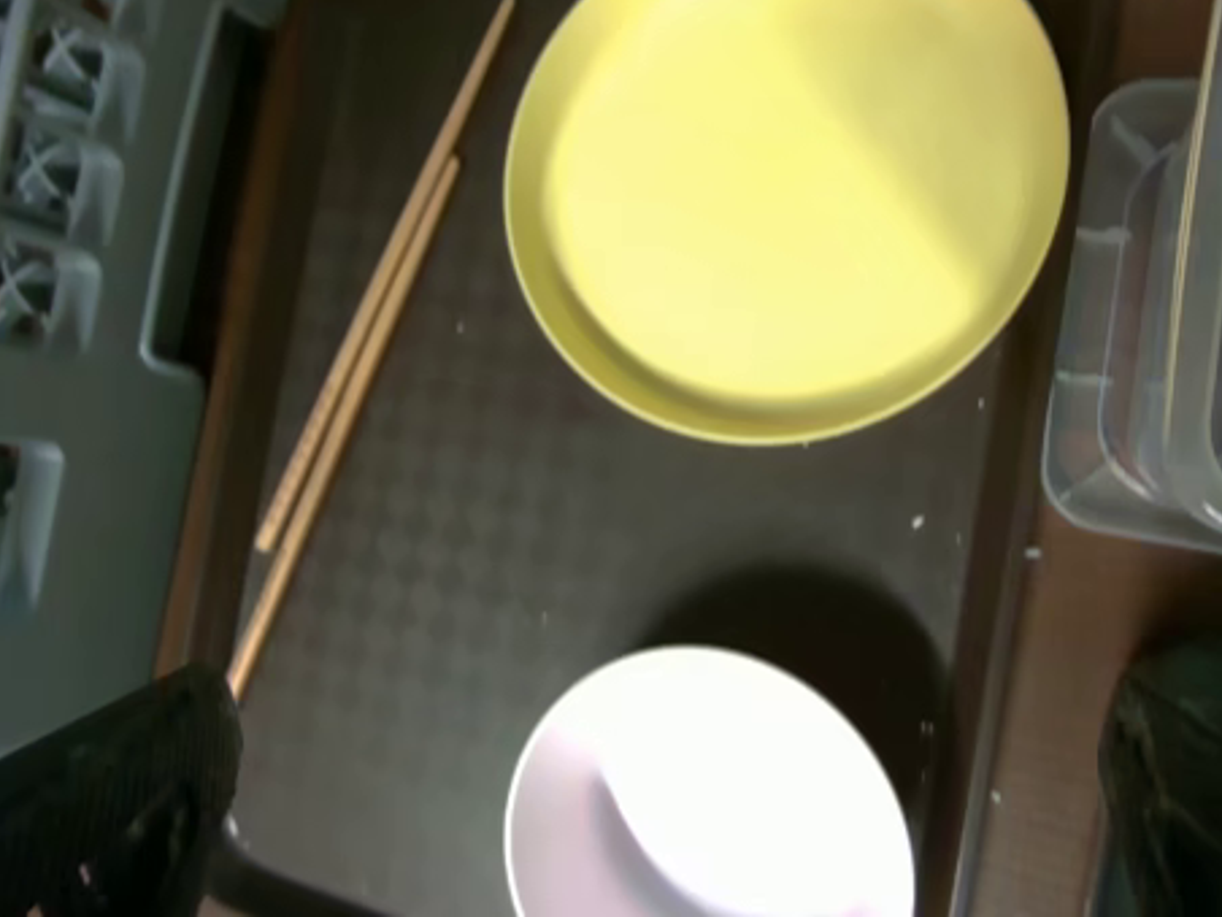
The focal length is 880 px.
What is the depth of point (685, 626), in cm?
30.3
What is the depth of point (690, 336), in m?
0.310
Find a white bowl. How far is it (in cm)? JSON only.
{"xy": [704, 804], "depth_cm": 29.2}
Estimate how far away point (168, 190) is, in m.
0.342
